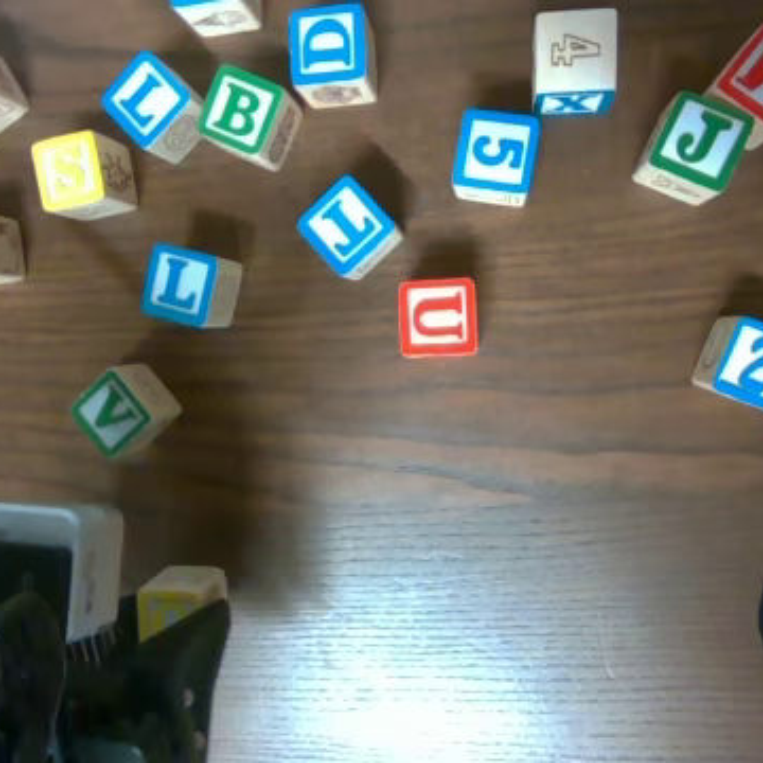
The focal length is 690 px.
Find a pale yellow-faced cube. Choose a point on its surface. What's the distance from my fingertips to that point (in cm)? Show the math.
Where the fingertips would meet: pixel (385, 630), depth ≈ 9.5 cm
Pale yellow-faced cube: pixel (85, 179), depth ≈ 29.4 cm
Forward = object depth - fingertip depth = 29.4 - 9.5 = 19.9 cm
Right of the fingertips ≈ -12.9 cm
Down from the fingertips ≈ -12.0 cm
Total distance = √(forward² + right² + down²) = √(19.9² + (-12.9)² + (-12.0)²) = 26.6 cm
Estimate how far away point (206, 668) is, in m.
0.286
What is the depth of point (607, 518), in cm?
29.9
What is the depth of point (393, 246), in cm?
29.9
